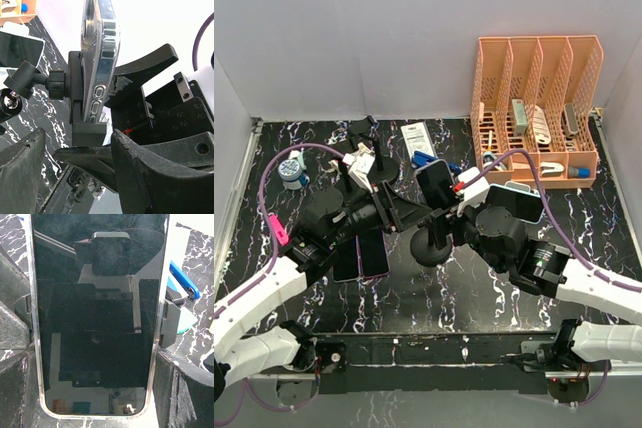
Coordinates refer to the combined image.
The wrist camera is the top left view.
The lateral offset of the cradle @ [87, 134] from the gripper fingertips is 0.7 cm to the right.
